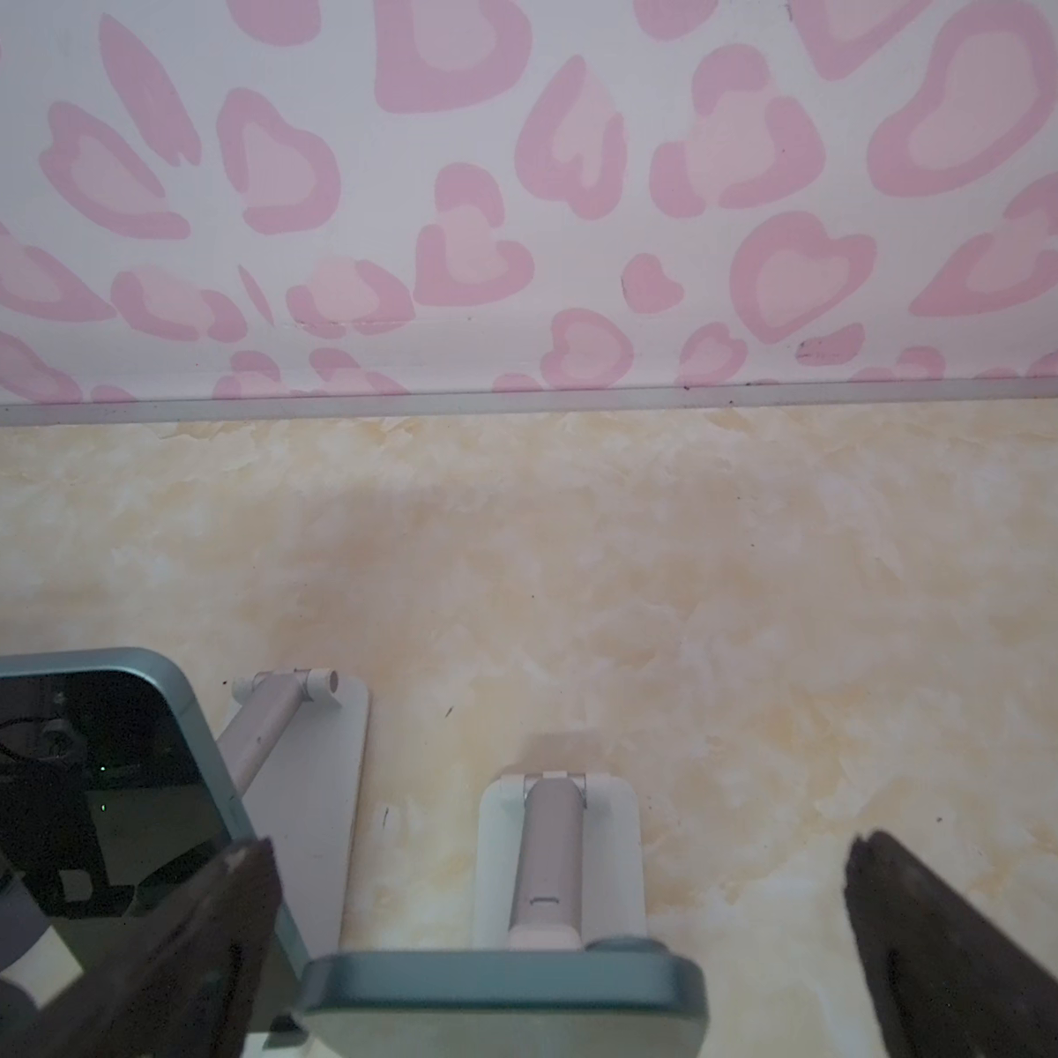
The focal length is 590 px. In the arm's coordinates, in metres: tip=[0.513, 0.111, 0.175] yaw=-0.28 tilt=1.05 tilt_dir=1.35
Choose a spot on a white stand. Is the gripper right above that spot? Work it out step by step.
White stand: at (611, 846)
Where the gripper would land: (594, 918)
Offset right in the picture: about 0.007 m
Offset up in the picture: about 0.023 m
Picture right, in the arm's axes = (cos(yaw), sin(yaw)) = (cos(-0.28), sin(-0.28)) = (0.961, -0.276)
Picture up, in the arm's axes = (-sin(yaw), cos(yaw)) = (0.276, 0.961)
Move = offset right * picture right + offset up * picture up = 0.007 * (0.961, -0.276) + 0.023 * (0.276, 0.961) = (0.013, 0.020) m
Target = tip + move = (0.513, 0.111) + (0.013, 0.020) = (0.526, 0.131) m
Length of the move = sqrt(0.013^2 + 0.020^2) = 0.024 m
Lined up (within 0.02 m)? 0.024 >= 0.02, so no
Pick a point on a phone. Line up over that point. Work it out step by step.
Phone: at (70, 743)
Where the gripper would land: (594, 918)
Offset right in the picture: about -0.126 m
Offset up in the picture: about 0.029 m
Picture right, in the arm's axes = (cos(yaw), sin(yaw)) = (cos(-0.28), sin(-0.28)) = (0.961, -0.276)
Picture up, in the arm's axes = (-sin(yaw), cos(yaw)) = (0.276, 0.961)
Move = offset right * picture right + offset up * picture up = -0.126 * (0.961, -0.276) + 0.029 * (0.276, 0.961) = (-0.113, 0.063) m
Target = tip + move = (0.513, 0.111) + (-0.113, 0.063) = (0.400, 0.174) m
Length of the move = sqrt((-0.113)^2 + 0.063^2) = 0.129 m
Lined up before the move (within 0.02 m)? 0.129 >= 0.02, so no
